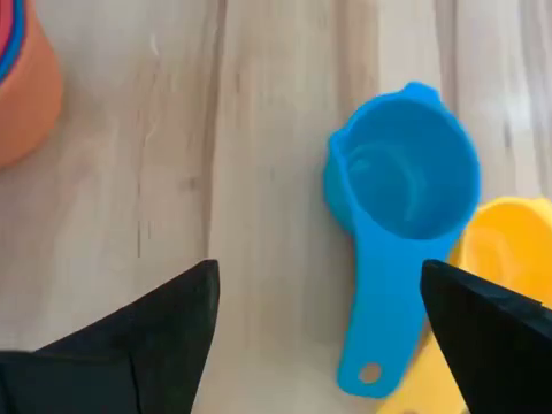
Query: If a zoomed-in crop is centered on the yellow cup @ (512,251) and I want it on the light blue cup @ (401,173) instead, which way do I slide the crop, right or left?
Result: Left.
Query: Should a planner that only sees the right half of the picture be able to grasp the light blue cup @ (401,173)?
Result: Yes.
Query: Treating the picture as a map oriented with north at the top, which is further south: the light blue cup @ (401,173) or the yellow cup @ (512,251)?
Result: The yellow cup.
